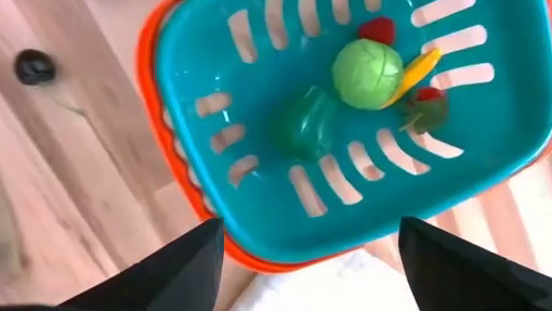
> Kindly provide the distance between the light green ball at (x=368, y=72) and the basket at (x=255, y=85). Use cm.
8.6 centimetres
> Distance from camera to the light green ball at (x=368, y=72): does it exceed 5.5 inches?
yes
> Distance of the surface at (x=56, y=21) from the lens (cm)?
25.7 centimetres
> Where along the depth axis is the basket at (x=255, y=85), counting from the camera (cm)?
27.9 centimetres
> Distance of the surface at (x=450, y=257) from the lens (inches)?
3.0 inches
